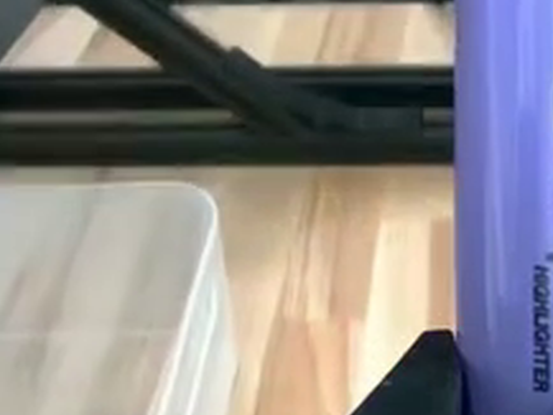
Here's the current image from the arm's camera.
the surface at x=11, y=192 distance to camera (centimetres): 49.8
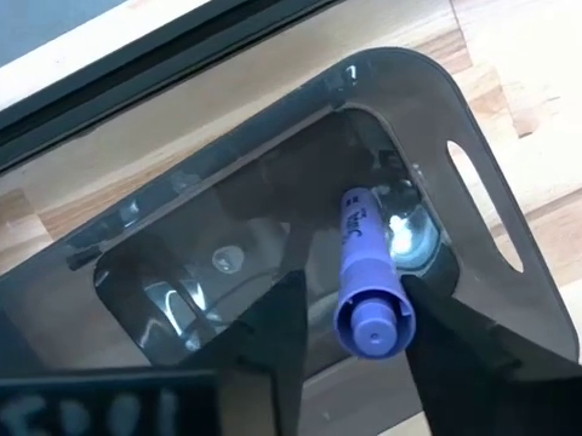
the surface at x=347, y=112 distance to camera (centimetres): 18.8
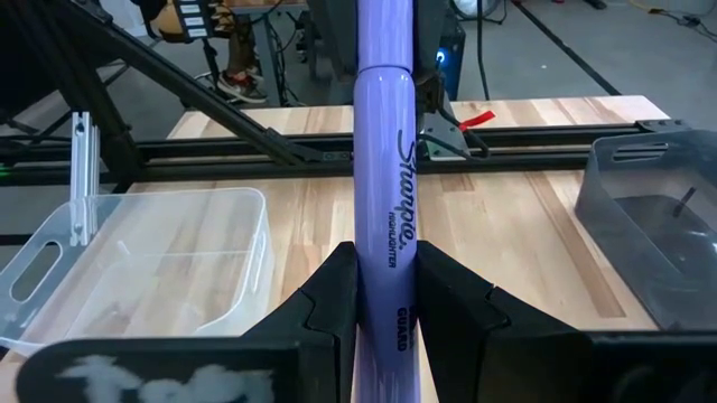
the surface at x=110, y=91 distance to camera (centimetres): 269.9
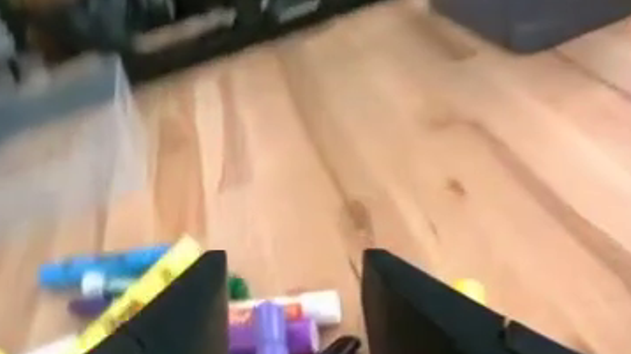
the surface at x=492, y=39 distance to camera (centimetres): 54.2
